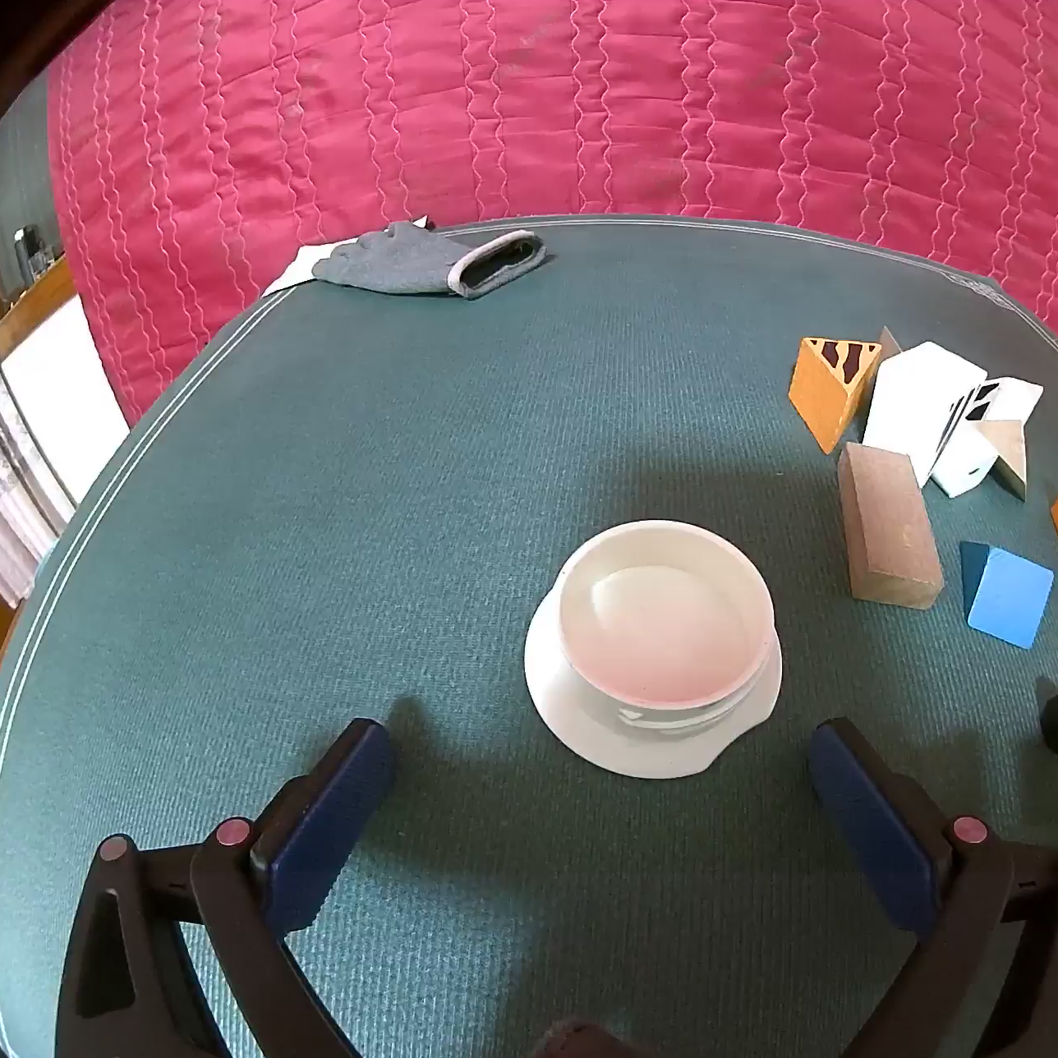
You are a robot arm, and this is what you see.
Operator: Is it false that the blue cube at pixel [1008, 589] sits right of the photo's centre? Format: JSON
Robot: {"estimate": "no"}
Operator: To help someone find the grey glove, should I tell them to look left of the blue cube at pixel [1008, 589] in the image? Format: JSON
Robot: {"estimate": "yes"}
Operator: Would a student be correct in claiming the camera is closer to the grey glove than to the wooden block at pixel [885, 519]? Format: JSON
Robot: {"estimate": "no"}
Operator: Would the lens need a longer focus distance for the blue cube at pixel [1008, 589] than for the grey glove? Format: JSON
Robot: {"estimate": "no"}
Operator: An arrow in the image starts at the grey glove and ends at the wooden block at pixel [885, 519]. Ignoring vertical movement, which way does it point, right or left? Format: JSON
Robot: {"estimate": "right"}
